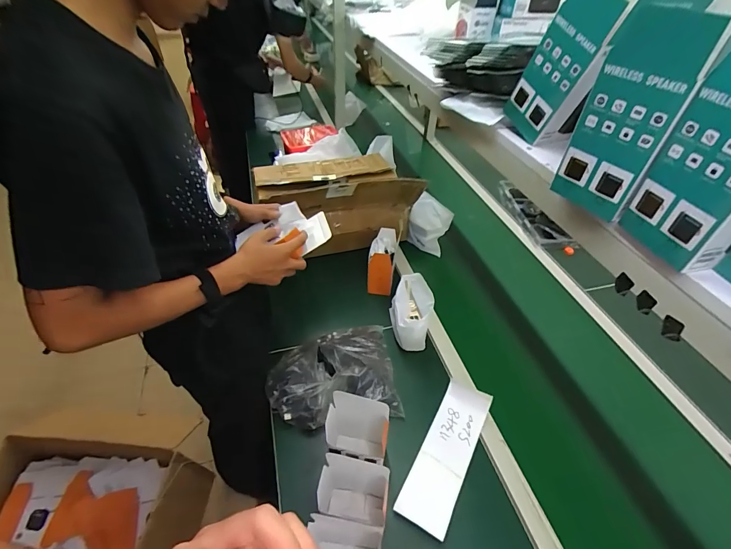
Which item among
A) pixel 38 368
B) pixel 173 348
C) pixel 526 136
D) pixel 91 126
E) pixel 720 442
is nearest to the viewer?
pixel 91 126

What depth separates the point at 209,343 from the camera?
2.125 ft

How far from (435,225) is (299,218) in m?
0.48

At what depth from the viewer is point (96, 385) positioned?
1.65 meters

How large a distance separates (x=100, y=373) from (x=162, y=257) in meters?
1.52

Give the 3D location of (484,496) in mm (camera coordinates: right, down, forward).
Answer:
(216, 402, 653)

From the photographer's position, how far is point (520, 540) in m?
0.61

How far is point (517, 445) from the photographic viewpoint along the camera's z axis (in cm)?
112.6

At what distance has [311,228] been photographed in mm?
739

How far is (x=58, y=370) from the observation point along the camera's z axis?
1604 millimetres

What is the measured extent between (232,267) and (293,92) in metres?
1.83

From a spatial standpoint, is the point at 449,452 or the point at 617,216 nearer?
the point at 617,216

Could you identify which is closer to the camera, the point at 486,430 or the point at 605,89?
the point at 605,89

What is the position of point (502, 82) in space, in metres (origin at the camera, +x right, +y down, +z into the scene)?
(0.213, -0.299, 0.559)

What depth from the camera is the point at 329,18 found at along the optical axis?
59.27 inches

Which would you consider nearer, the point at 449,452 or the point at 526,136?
the point at 526,136

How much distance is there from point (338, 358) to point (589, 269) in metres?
0.83

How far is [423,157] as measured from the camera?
1.82 m

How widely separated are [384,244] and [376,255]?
58 mm

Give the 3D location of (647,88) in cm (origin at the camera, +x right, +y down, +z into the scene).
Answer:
(26.3, -17.3, 33.5)

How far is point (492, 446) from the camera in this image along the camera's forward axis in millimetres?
709

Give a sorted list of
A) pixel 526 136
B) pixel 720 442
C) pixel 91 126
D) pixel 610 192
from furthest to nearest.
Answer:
pixel 720 442 → pixel 526 136 → pixel 610 192 → pixel 91 126

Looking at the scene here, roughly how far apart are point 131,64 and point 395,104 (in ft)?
7.24
